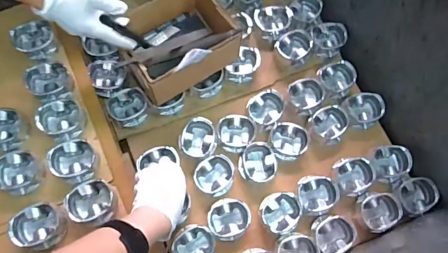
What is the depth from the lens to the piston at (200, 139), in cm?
75.0
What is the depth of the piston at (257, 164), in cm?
74.9
